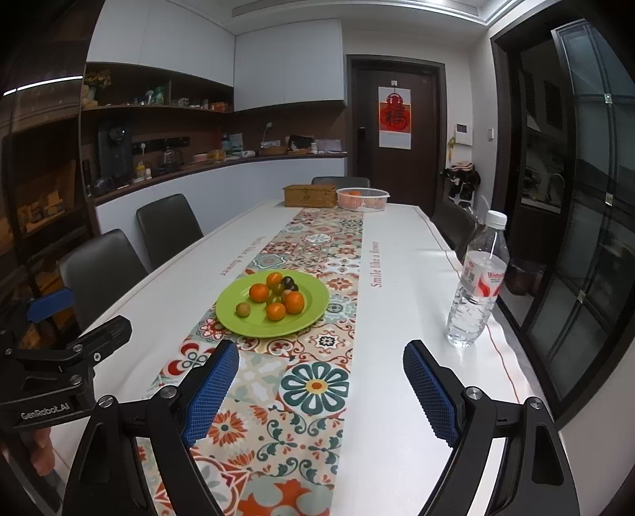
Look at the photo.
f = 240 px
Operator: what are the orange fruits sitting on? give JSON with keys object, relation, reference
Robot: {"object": "orange fruits", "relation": "on", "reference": "green plate"}
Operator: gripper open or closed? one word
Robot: Open
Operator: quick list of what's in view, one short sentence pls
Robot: A white table with a patterned runner, a water bottle, a plastic basket, dark chairs and white cabinets.
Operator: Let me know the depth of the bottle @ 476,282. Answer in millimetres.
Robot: 294 millimetres.
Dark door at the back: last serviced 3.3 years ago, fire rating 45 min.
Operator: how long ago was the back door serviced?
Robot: 3.3 years ago
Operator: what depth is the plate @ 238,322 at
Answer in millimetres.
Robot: 407 millimetres.
